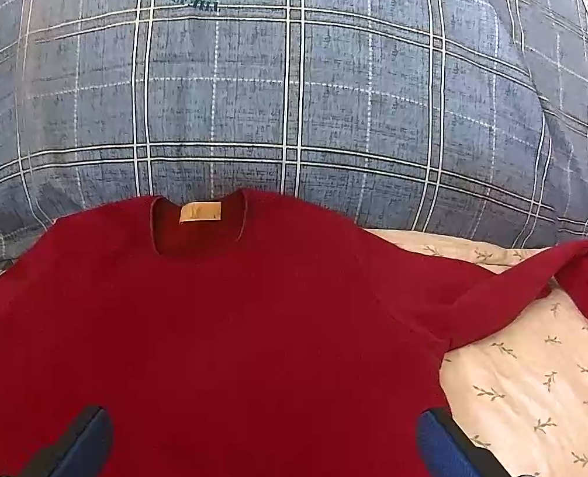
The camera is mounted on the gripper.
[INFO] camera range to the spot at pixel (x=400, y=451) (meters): 0.177
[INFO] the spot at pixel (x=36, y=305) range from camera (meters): 0.240
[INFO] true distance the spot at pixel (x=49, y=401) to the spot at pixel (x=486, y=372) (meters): 0.320
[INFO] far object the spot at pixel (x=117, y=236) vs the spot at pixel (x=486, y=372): spot at pixel (x=117, y=236)
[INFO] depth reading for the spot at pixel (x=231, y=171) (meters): 0.357
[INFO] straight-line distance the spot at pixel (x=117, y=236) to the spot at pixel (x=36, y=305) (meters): 0.110
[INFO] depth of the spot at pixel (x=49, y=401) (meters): 0.178
